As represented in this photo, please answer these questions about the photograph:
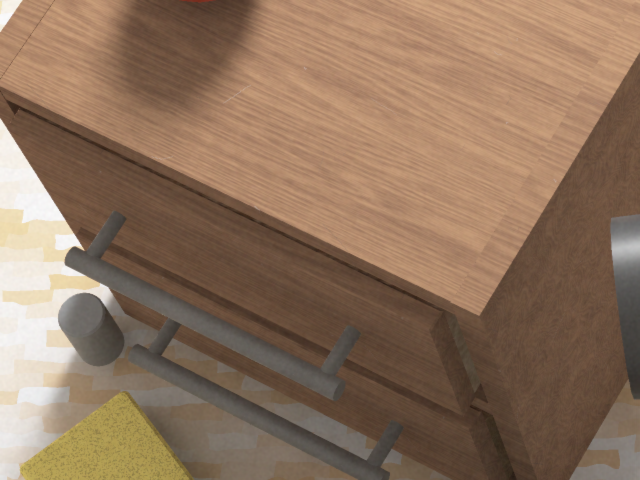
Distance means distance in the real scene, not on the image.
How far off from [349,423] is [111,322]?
0.150m

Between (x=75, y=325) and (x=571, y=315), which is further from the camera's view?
(x=75, y=325)

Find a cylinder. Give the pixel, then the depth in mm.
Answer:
(91, 329), 1492 mm

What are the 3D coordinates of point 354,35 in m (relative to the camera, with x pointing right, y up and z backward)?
(0.016, 0.097, -1.287)

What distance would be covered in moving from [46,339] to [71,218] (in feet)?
0.512

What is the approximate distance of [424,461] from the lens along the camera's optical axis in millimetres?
1440

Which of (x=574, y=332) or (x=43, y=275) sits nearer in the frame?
(x=574, y=332)

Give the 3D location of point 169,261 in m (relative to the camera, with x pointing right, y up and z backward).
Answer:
(-0.076, -0.011, -1.373)

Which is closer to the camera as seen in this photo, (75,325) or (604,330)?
(604,330)

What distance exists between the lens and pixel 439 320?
123.7 cm

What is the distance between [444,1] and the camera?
1.286 m

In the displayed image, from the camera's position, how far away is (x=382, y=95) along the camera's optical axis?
1.270m

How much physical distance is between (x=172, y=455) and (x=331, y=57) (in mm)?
285

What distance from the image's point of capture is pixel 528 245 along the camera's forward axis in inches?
48.41

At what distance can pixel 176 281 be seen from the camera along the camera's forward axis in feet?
4.617

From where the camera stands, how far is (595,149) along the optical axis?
125.6 centimetres

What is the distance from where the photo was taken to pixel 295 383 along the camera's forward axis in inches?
56.98

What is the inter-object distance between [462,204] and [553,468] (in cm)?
22.8
